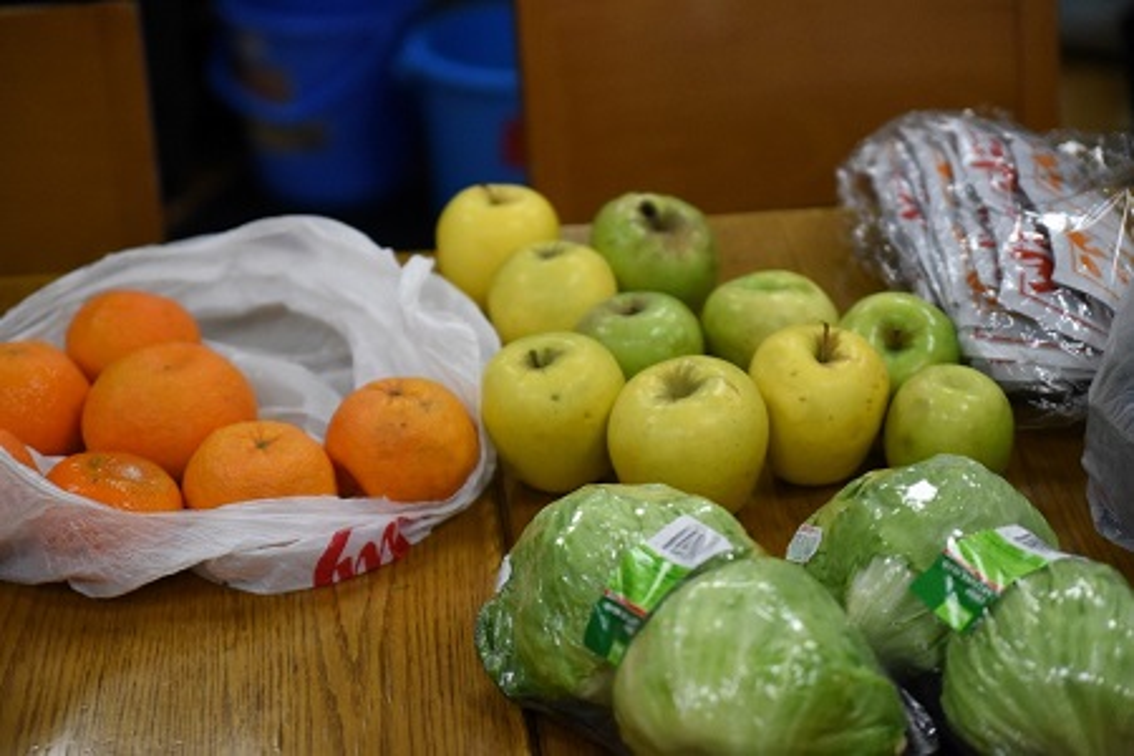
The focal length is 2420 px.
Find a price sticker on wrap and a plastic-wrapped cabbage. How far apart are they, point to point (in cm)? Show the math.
Price sticker on wrap: pixel (979, 573), depth ≈ 107.2 cm
Plastic-wrapped cabbage: pixel (578, 585), depth ≈ 110.4 cm
Gap across the image ≈ 17.7 cm
Depth gap = 110.4 - 107.2 = 3.2 cm
Total distance = sqrt(gap across the image^2 + depth gap^2) = sqrt(17.7^2 + 3.2^2) = 18.0 cm
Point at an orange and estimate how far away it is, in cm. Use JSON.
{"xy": [165, 401], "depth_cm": 127.3}
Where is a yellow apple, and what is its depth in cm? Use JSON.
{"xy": [820, 401], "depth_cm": 126.4}
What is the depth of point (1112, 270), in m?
1.34
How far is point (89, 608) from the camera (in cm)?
123.3
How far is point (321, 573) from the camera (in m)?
1.24
